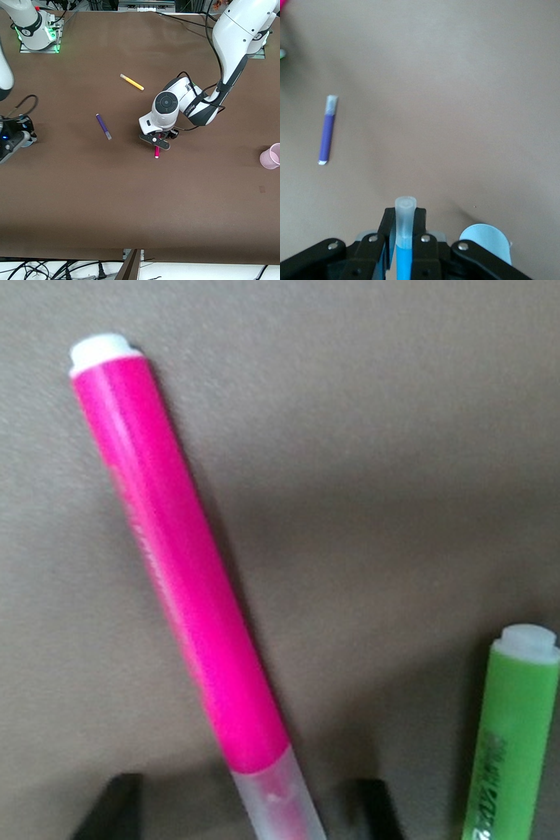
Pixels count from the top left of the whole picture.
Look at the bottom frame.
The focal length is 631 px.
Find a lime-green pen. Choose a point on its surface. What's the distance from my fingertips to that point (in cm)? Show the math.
Where the fingertips would meet: at (246, 812), depth: about 16.4 cm
Lime-green pen: at (517, 772), depth: about 14.4 cm
Ahead = object depth - fingertip depth = 14.4 - 16.4 = -2.0 cm
Right of the fingertips: about 6.3 cm
Down from the fingertips: about -1.7 cm
Straight-line distance = sqrt(ahead^2 + right^2 + down^2) = sqrt((-2.0)^2 + 6.3^2 + (-1.7)^2) = 6.8 cm
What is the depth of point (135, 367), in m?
0.128
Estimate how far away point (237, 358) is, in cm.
13.5
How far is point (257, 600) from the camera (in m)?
0.146
